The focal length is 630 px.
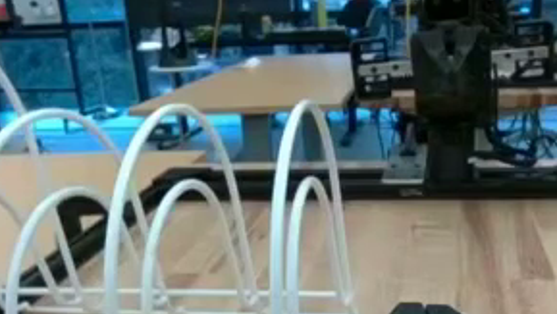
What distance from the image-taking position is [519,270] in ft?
1.53

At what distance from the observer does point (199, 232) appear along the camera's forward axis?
0.61 metres

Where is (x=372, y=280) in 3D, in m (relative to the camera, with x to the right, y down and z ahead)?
(0.074, 0.096, 0.474)

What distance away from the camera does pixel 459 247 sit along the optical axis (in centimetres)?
51.6

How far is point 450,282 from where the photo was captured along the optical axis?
45.9cm

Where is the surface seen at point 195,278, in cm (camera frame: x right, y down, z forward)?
(-6.6, 9.9, 51.1)

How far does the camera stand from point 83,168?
88.3 cm

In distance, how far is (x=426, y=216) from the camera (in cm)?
59.0

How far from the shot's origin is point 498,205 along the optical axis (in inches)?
23.66

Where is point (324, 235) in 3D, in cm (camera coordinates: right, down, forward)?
(4.3, 7.3, 56.9)

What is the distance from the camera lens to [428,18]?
0.56 meters

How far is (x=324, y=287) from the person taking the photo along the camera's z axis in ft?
1.55

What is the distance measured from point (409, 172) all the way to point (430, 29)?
17.6cm
